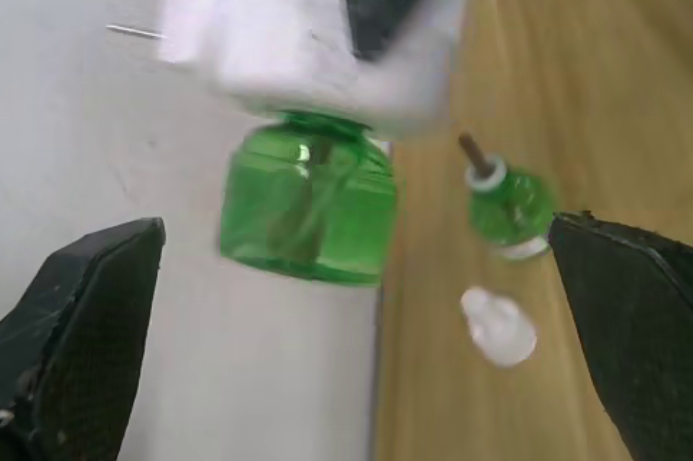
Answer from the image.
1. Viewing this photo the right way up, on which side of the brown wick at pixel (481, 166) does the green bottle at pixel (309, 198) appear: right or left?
left
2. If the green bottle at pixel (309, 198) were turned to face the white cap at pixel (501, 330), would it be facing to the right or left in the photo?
right
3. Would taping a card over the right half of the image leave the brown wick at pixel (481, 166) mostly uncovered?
no
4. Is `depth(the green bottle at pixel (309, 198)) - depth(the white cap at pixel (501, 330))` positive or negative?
negative
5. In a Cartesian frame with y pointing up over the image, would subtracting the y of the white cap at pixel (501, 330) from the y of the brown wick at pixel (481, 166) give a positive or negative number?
positive
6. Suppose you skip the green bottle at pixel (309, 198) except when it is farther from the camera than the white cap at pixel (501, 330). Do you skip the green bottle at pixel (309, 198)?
yes
